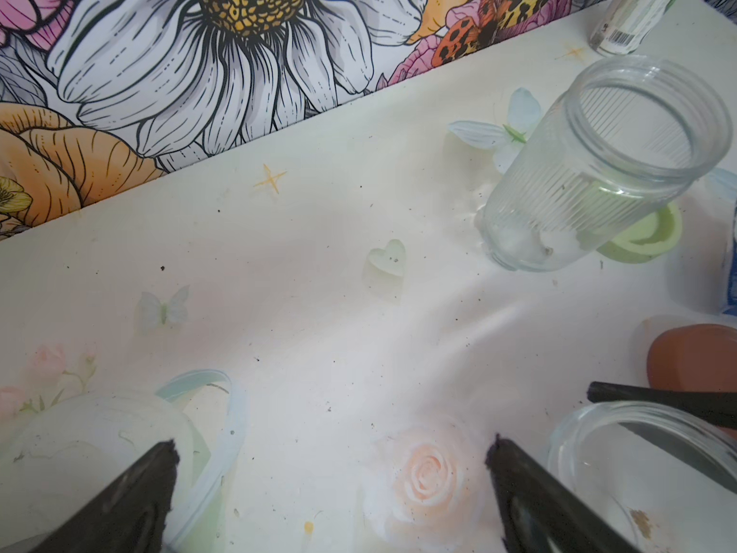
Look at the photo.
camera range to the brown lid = 234 millimeters
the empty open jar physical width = 79 millimeters
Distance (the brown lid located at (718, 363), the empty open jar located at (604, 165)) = 194 millimeters
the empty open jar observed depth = 162 millimeters
